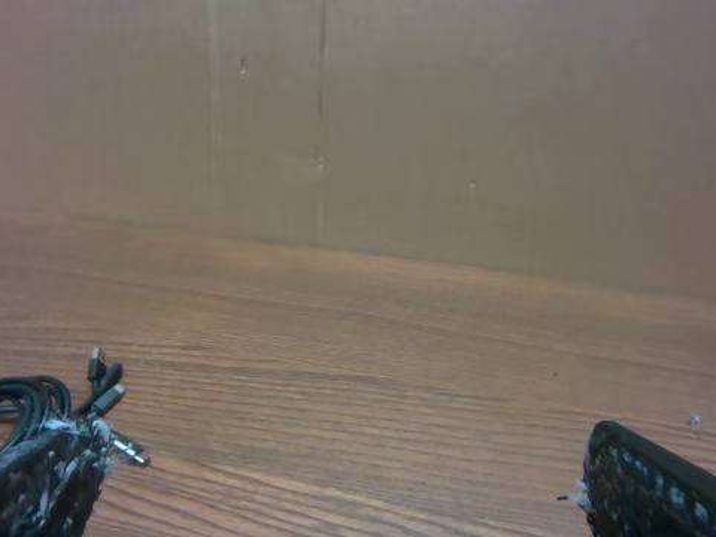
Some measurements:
Q: Quick one: the surface at 276,296 or the surface at 337,160, which is farther out from the camera?
A: the surface at 337,160
Q: How far off is the surface at 23,123 from whoever took this picture?
A: about 0.672 m
Q: So how far away from us is the surface at 45,439 in this picture?
A: about 0.080 m
Q: how about the surface at 172,142, is it farther than 0.3 m from the camera
A: yep
